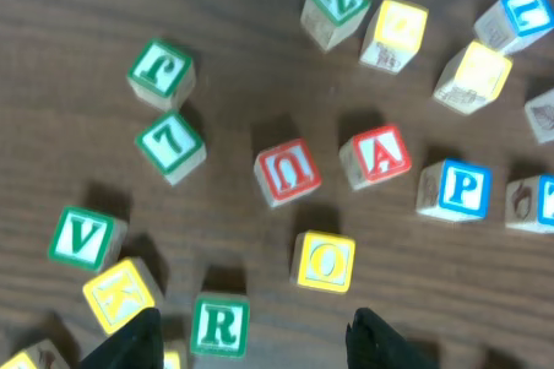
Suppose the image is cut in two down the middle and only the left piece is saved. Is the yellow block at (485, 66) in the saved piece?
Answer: no
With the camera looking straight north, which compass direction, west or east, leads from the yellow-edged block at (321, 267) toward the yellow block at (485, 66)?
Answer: east
